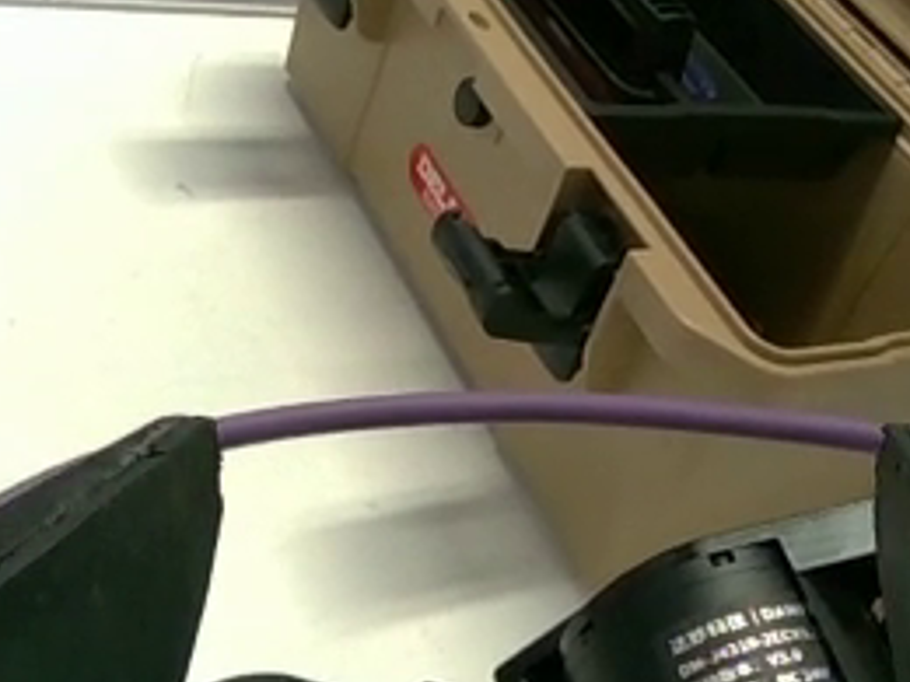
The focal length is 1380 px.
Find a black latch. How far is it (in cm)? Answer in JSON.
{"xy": [540, 292], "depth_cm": 55.1}
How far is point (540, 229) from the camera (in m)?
0.559
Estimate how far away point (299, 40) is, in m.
0.790
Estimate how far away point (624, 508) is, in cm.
57.4
